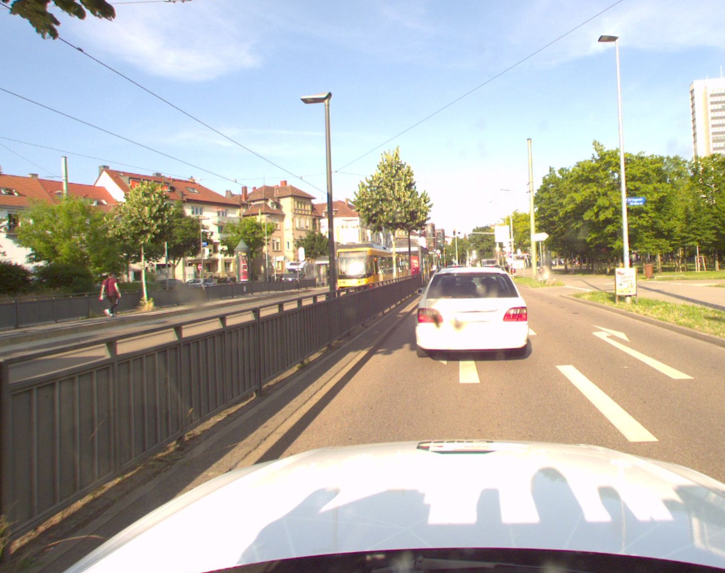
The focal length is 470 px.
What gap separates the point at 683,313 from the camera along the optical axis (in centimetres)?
1040

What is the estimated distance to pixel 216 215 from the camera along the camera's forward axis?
7987cm

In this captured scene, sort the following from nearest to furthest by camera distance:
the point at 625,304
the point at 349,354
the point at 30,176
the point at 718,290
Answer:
1. the point at 349,354
2. the point at 625,304
3. the point at 718,290
4. the point at 30,176

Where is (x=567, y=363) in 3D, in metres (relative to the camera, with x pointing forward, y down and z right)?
(6.61, 1.13, 3.06)

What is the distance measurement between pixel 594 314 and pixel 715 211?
27.8 m

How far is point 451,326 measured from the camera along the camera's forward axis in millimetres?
6550

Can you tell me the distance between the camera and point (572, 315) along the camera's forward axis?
12503mm

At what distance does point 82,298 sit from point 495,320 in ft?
107

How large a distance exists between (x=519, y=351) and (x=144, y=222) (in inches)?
754

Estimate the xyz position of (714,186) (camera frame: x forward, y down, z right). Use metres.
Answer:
(32.34, -7.71, 27.75)

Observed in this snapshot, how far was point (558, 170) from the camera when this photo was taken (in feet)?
142

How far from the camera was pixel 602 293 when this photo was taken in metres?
18.3

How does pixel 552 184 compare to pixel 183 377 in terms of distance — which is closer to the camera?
pixel 183 377

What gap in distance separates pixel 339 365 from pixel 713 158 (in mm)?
39063

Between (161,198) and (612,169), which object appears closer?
(161,198)

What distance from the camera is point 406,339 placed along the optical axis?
9.80 metres

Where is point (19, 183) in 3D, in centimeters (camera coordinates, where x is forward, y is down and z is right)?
(6302, -1213, -3892)

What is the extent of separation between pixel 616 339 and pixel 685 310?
159 inches

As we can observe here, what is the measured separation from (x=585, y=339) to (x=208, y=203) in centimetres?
7619

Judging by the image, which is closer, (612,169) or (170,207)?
(170,207)

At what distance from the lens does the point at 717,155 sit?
31.7 metres

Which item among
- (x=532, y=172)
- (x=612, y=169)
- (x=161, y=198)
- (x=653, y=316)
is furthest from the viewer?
(x=532, y=172)

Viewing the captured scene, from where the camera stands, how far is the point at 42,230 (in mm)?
37914
